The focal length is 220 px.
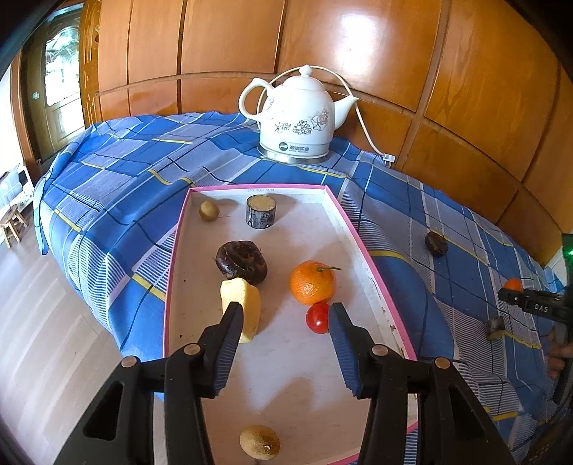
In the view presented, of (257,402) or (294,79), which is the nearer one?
(257,402)

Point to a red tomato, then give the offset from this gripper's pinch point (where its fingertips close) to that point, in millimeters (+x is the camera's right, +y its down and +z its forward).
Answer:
[317, 318], offset (26, 20, 37)

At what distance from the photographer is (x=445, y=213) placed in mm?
383

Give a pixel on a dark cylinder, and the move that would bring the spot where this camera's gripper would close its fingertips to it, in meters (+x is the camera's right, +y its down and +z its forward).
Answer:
[261,211], offset (-0.026, -0.077, 0.110)

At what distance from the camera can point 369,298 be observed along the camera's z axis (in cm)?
20.4

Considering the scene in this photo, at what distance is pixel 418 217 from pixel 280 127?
0.978 ft

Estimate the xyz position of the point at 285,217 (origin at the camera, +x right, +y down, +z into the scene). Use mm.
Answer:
(1, -41, 279)

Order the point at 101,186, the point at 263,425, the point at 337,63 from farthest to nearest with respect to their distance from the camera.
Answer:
the point at 337,63
the point at 101,186
the point at 263,425

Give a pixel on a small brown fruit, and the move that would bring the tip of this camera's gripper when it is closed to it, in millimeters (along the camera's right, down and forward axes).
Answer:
(208, 210), offset (-88, -80, 113)

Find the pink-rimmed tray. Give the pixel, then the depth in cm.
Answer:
[343,241], 25.3 cm

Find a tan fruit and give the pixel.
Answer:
(259, 442)

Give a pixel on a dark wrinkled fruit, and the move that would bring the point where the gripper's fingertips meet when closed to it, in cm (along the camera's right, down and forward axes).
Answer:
(241, 260), offset (-3.7, -2.5, 5.8)

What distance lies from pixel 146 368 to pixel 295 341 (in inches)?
5.15

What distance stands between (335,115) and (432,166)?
0.303 metres

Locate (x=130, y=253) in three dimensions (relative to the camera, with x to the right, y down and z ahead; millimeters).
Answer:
(-170, 5, 200)

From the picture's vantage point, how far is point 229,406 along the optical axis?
0.423 ft

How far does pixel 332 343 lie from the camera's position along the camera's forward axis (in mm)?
174

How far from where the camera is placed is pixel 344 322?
97 mm

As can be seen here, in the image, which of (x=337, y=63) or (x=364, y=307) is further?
(x=337, y=63)

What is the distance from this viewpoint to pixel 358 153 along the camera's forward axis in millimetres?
498

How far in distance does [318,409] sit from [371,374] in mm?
104

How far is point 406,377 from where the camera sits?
57 mm

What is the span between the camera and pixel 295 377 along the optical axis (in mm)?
151
